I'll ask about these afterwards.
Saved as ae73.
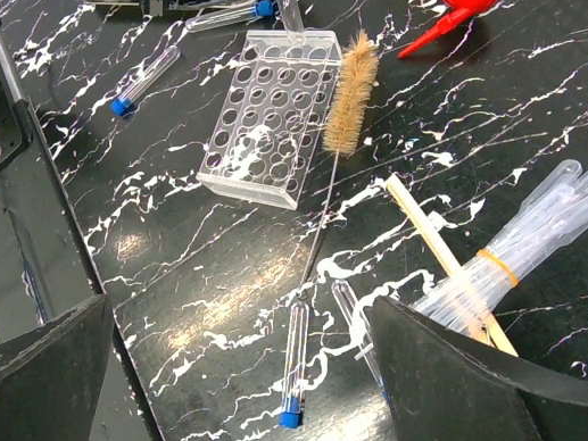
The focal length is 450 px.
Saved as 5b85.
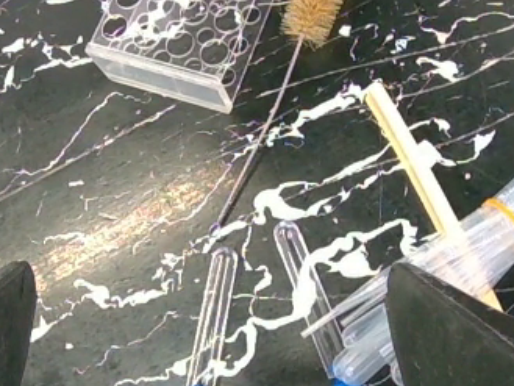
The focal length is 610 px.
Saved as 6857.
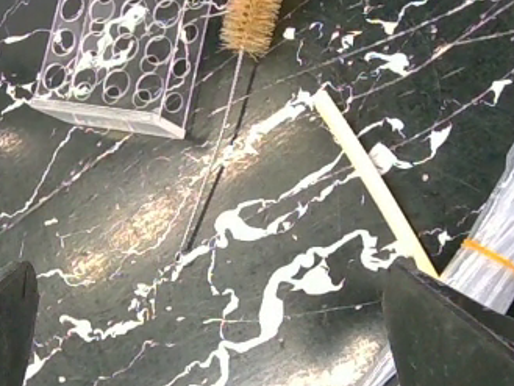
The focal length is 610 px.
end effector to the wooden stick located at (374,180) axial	101 mm
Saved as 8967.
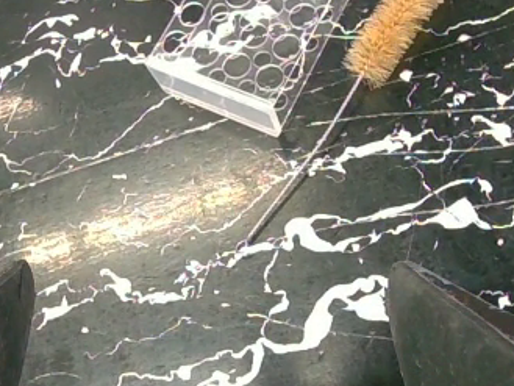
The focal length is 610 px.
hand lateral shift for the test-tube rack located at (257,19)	Right by 27 mm
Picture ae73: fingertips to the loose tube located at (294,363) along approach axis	60 mm
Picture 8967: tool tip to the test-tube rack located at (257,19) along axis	225 mm
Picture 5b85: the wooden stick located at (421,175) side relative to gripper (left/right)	Right
